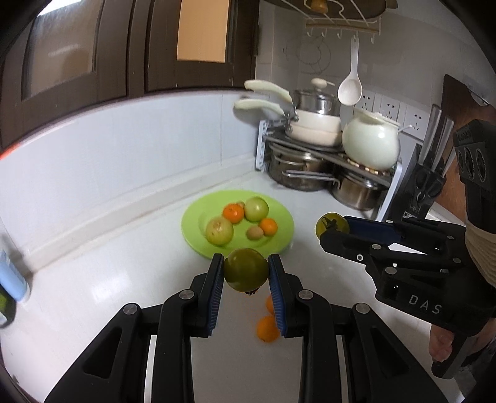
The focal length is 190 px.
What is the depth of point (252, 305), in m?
0.243
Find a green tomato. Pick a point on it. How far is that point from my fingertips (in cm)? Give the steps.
Where the fingertips would meet: at (246, 259), depth ≈ 13.1 cm
Green tomato: at (245, 269), depth ≈ 10.4 cm
Ahead = object depth − fingertip depth = 10.4 − 13.1 = -2.7 cm
Right of the fingertips ≈ 0.0 cm
Down from the fingertips ≈ -0.1 cm
Total distance = √(ahead² + right² + down²) = √((-2.7)² + 0.0² + (-0.1)²) = 2.7 cm
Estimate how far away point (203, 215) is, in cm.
38.6
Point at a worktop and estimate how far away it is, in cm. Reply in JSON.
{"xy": [108, 279], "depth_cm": 24.3}
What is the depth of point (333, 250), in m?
0.128
